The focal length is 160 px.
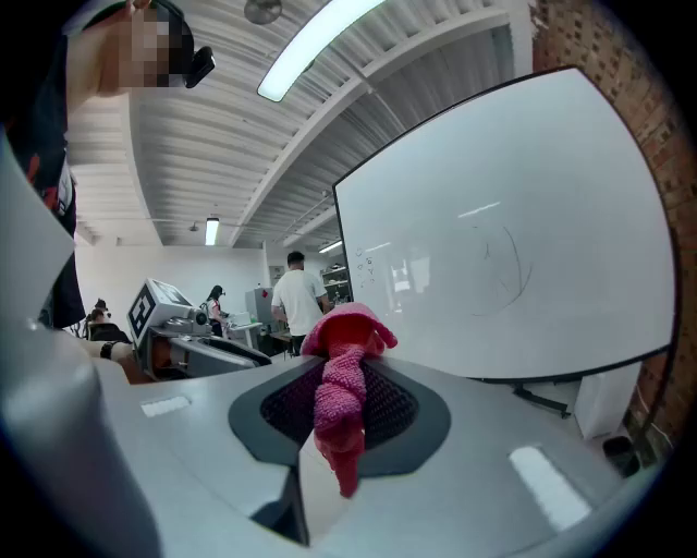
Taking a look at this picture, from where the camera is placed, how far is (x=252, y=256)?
12.451 feet

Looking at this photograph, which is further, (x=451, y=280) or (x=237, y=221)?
(x=237, y=221)

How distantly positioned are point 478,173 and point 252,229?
3.81 m

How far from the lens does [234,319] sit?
273.8 centimetres

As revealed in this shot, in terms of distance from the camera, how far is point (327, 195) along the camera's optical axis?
104.12 inches

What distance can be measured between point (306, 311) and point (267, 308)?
2.10 m

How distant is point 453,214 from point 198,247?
4.50m

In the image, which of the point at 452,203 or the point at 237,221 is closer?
the point at 452,203

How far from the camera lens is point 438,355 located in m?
0.49

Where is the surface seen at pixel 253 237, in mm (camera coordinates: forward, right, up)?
(3628, -2199, 880)

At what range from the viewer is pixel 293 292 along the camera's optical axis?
5.313 feet

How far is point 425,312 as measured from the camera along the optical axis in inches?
20.74

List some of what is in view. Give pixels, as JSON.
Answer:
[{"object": "cloth", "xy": [349, 327]}, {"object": "whiteboard", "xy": [501, 261]}]

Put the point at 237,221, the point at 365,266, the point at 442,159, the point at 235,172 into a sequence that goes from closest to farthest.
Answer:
the point at 442,159
the point at 365,266
the point at 235,172
the point at 237,221

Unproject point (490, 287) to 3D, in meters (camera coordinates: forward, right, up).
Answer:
(0.384, 0.418, -0.039)

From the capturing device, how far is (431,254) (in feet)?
1.66

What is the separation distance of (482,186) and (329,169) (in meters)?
2.16

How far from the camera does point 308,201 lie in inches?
109.19
